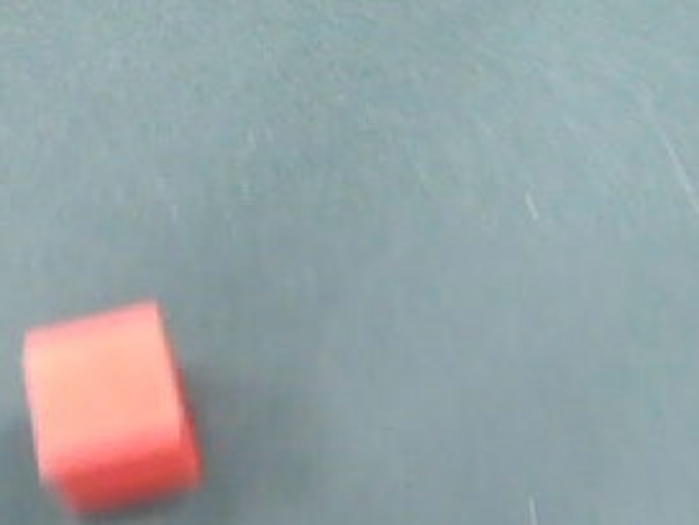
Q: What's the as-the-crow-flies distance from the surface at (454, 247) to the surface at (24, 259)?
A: Estimated: 0.124 m.
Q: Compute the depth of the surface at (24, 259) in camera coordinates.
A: That's 0.366 m.
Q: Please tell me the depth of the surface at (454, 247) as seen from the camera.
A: It's 0.367 m away.
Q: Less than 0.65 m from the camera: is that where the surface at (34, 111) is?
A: yes
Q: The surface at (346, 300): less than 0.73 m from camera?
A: yes
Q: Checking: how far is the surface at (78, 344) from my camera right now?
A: Depth: 0.317 m.
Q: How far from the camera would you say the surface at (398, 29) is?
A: It's 0.408 m away.
